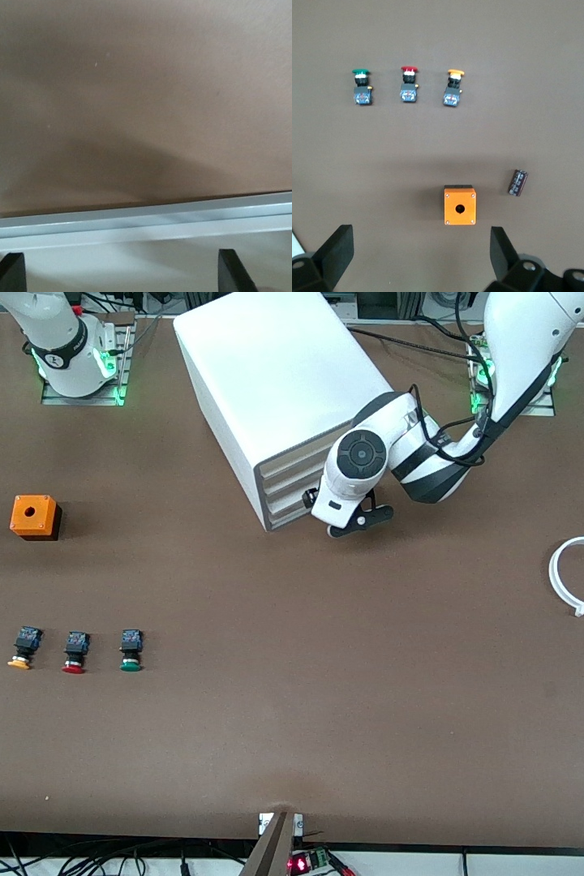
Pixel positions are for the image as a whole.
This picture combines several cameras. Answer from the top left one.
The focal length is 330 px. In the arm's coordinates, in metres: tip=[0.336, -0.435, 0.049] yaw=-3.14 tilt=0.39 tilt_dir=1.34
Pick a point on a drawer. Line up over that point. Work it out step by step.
Drawer: at (193, 219)
Going straight down, the gripper lands at: (135, 192)
Gap right in the image: about 0.036 m
Gap up in the image: about -0.005 m
Image right, in the arm's axes = (cos(yaw), sin(yaw)) = (cos(-3.14), sin(-3.14)) = (-1.000, -0.002)
Image up, in the arm's axes = (-sin(yaw), cos(yaw)) = (0.002, -1.000)
Move = gap right * image right + gap up * image up = 0.036 * (-1.000, -0.002) + (-0.005) * (0.002, -1.000) = (-0.036, 0.005) m
Target = tip + move = (0.336, -0.435) + (-0.036, 0.005) = (0.300, -0.430) m
Distance to move = sqrt((-0.036)^2 + 0.005^2) = 0.036 m
Lined up before the move (within 0.02 m)? 0.036 >= 0.02, so no
